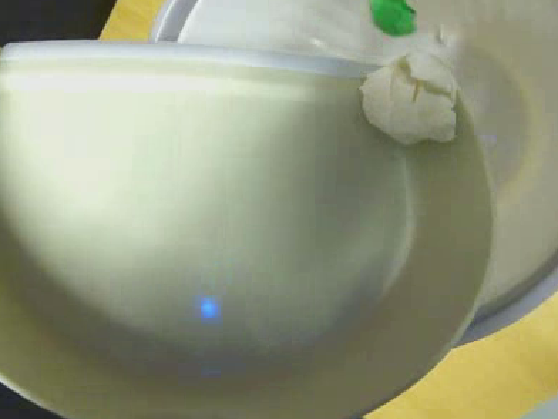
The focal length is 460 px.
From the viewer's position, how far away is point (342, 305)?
5.74 inches

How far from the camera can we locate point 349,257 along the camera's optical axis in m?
0.150

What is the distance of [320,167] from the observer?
153 millimetres

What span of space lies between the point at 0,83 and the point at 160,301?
10.5cm

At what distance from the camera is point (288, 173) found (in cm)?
15.1

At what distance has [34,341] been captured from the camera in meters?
0.114

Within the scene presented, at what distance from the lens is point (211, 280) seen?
0.463ft

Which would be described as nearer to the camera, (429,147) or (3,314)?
(3,314)

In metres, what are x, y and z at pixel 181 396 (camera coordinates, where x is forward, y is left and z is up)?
(0.119, 0.026, -0.061)

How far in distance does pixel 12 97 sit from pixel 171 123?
5.9 centimetres

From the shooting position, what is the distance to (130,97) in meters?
0.142

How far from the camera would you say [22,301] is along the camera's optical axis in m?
0.122

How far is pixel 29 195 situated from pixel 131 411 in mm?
84

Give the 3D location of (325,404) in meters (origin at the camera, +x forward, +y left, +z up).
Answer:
(0.116, -0.015, -0.061)

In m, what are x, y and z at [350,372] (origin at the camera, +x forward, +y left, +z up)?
(0.126, -0.023, -0.054)

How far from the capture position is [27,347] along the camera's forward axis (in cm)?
10.9

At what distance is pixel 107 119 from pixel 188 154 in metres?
0.031

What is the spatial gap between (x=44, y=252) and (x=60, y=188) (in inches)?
0.97

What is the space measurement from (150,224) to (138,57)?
6.5 cm
